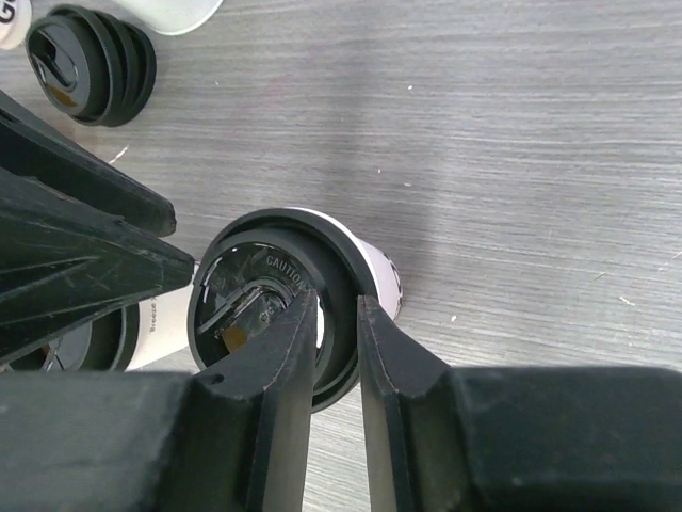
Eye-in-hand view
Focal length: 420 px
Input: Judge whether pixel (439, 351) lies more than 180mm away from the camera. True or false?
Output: True
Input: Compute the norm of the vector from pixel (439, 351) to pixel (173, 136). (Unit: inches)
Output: About 10.5in
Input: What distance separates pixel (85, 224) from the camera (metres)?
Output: About 0.119m
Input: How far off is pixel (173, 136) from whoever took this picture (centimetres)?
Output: About 34.1cm
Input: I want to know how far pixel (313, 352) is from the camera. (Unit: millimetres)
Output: About 131mm
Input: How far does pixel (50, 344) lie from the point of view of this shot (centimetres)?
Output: About 21.8cm
